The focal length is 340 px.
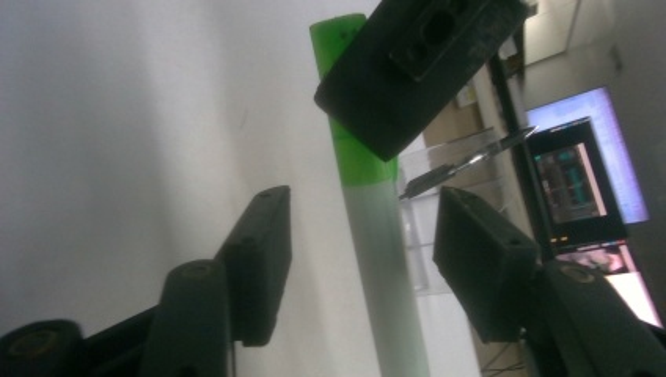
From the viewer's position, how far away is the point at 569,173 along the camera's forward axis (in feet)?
5.152

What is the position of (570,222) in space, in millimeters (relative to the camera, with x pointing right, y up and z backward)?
(1101, -156, -1564)

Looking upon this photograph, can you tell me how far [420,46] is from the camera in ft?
0.213

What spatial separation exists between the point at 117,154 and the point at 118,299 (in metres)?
0.046

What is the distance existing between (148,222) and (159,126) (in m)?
0.037

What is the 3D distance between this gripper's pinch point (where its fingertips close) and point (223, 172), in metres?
0.069

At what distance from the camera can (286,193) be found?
97 millimetres

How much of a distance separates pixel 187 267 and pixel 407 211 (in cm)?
26.3

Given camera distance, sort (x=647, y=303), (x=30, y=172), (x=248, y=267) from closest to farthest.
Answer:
(x=248, y=267), (x=30, y=172), (x=647, y=303)

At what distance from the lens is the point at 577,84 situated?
3594 millimetres

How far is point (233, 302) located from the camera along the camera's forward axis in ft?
0.230

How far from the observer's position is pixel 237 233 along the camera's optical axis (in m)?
0.073

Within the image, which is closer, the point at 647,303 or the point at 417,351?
the point at 417,351

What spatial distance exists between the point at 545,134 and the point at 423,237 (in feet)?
5.407

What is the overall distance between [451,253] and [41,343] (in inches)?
3.30

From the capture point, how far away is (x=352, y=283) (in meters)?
0.222

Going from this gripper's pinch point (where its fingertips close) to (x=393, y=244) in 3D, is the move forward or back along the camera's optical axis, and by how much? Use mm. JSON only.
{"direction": "back", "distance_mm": 24}

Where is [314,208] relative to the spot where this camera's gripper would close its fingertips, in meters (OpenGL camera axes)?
(-0.019, -0.005, -0.093)

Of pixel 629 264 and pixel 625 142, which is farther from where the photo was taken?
pixel 625 142

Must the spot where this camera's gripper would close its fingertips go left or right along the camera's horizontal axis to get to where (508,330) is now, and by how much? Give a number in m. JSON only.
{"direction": "right", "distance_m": 0.029}

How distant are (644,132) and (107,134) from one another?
14.021ft

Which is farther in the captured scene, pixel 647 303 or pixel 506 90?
pixel 647 303

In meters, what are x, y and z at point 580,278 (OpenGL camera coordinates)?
(0.047, -0.017, -0.064)

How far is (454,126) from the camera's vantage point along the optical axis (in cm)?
165.9

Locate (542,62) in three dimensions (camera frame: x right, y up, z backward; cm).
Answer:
(235.0, 141.3, -378.6)

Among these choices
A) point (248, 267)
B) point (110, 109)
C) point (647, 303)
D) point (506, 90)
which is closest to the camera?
point (248, 267)

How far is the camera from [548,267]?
67mm
